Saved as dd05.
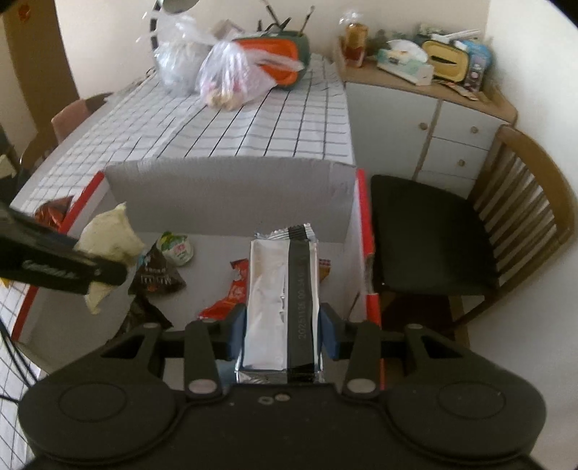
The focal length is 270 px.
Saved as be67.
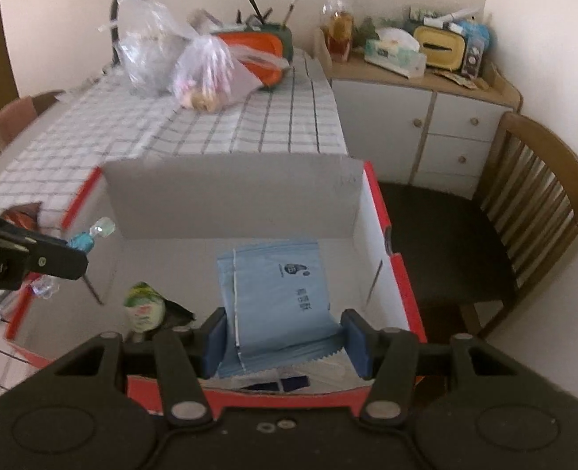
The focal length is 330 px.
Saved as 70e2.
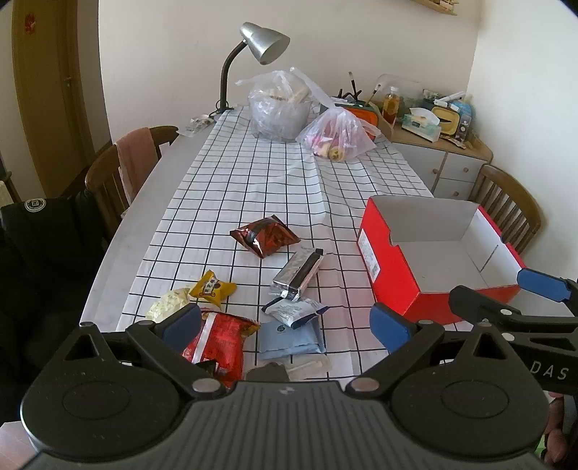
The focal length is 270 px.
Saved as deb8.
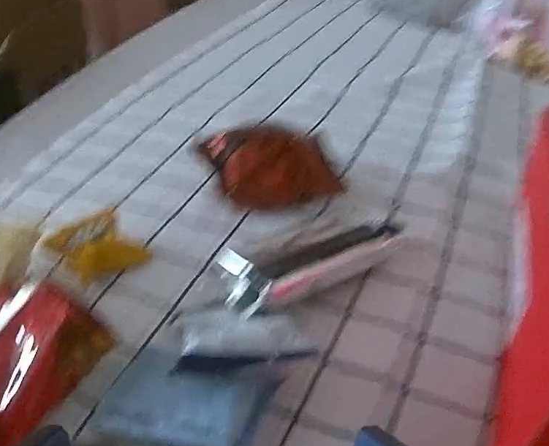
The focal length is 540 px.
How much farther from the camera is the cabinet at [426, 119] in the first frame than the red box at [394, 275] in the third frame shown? 29.2 cm
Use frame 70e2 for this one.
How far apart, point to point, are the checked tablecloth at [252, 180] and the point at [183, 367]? 62.2 cm
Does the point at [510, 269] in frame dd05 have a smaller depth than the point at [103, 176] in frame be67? No
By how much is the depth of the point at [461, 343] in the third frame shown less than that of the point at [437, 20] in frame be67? 71.4 cm
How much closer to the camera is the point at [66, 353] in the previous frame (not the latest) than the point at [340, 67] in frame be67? 73.4 cm
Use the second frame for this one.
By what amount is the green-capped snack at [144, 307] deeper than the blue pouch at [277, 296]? 11.0 cm
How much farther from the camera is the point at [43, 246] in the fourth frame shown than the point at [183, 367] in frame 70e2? 26.4 cm
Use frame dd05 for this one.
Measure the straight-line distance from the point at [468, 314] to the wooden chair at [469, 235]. 27.4 cm
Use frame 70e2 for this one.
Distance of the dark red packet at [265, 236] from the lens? 44.6 cm
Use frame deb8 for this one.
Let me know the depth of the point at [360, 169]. 42.6 cm
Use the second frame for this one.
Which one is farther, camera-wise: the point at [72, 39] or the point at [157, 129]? The point at [72, 39]
